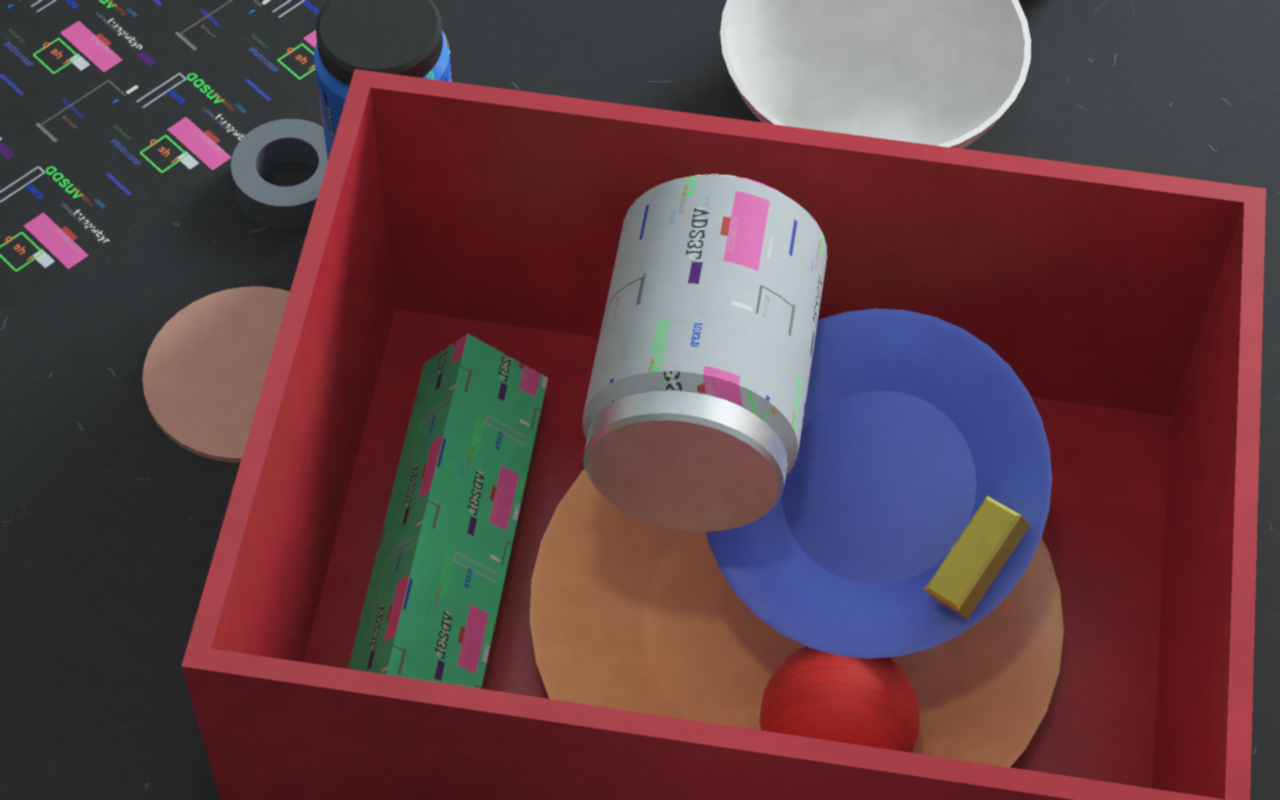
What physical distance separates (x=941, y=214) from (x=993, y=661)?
201 millimetres

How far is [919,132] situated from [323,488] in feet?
1.263

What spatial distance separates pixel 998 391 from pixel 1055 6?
1.213ft

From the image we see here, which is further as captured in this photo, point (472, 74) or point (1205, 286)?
point (472, 74)

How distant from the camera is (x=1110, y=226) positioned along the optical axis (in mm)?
1115

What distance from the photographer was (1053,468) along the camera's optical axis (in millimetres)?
1209

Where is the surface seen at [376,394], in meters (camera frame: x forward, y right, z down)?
(1.227, -0.127, -0.003)

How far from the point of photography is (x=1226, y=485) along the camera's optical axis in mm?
1030

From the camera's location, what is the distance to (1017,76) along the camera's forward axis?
4.225 feet

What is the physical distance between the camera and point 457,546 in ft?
3.698

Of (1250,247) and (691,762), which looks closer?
(691,762)

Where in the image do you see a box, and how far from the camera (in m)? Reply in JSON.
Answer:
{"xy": [451, 518], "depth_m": 1.131}

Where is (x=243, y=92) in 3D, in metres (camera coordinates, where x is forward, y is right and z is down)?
(2.203, -0.344, -0.267)

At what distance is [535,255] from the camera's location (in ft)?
3.935

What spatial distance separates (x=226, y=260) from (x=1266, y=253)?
525 mm

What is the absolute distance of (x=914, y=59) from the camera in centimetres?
134.8

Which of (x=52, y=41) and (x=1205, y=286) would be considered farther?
(x=52, y=41)

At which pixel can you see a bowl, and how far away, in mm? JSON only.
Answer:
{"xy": [879, 65], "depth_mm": 1346}

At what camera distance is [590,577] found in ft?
3.796
